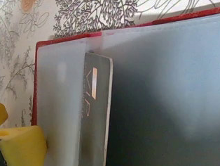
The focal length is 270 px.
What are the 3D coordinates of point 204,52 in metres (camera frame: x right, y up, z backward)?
(0.027, 0.009, -0.081)

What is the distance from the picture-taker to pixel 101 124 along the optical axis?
0.089m

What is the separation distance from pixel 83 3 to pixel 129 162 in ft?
0.293

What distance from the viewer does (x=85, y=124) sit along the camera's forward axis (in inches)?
4.41

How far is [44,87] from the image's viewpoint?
16.4cm

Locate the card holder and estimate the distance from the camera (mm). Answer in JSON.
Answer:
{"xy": [186, 98], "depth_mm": 84}

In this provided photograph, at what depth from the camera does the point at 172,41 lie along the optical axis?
0.089 metres

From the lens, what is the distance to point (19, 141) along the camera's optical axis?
0.127 m

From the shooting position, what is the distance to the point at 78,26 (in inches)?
5.98

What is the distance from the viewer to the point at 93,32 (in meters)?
0.138

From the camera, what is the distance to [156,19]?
104 millimetres

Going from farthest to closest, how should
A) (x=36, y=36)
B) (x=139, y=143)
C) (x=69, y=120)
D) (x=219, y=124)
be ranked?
(x=36, y=36) > (x=69, y=120) > (x=139, y=143) > (x=219, y=124)

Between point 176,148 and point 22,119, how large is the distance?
156mm

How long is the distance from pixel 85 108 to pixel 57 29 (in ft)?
0.259

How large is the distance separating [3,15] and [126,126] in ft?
0.771

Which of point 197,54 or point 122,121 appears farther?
point 122,121

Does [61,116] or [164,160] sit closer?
[164,160]

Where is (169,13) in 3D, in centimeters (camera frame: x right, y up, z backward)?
(2.1, 2.5, -9.9)
